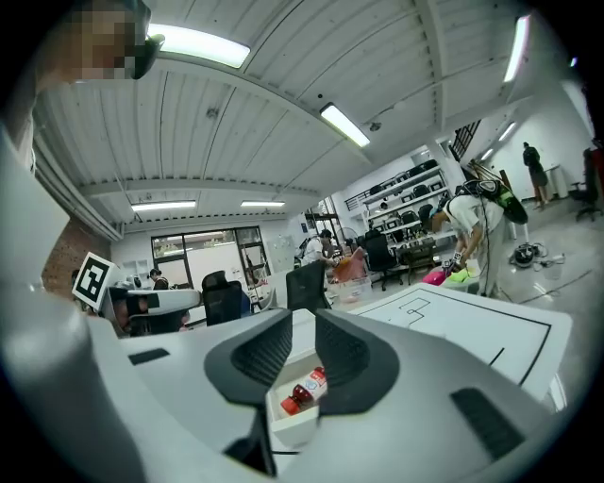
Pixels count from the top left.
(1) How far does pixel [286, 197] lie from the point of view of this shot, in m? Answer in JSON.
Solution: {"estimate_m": 3.926}
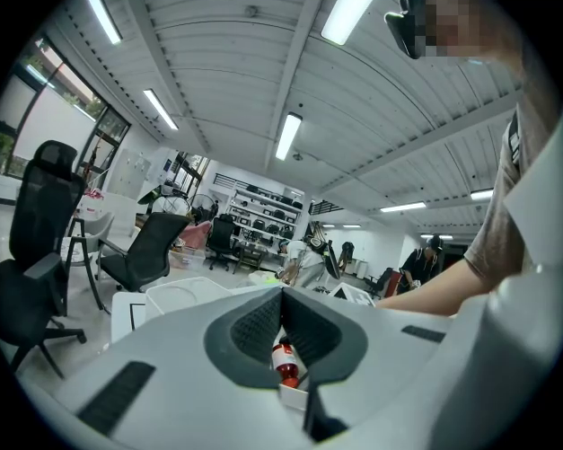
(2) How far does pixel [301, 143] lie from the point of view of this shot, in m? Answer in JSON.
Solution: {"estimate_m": 2.435}
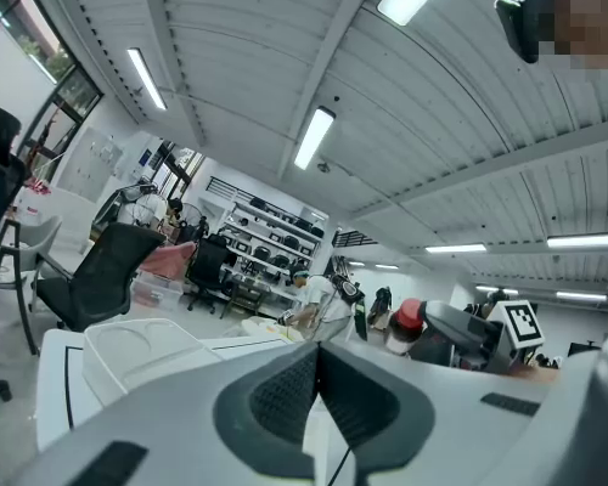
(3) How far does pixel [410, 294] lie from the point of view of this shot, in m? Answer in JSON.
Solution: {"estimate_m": 4.898}
